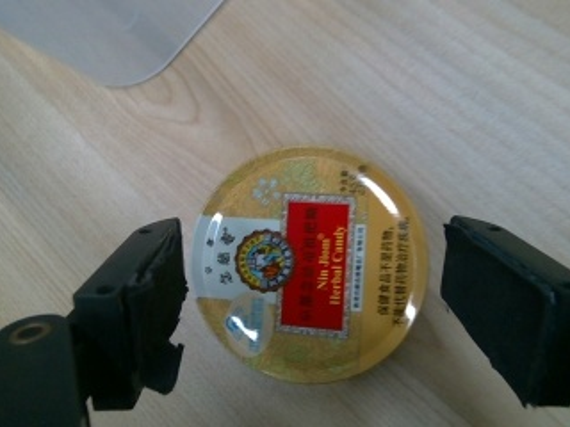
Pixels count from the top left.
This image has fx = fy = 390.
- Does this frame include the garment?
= no
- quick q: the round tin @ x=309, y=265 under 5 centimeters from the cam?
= no
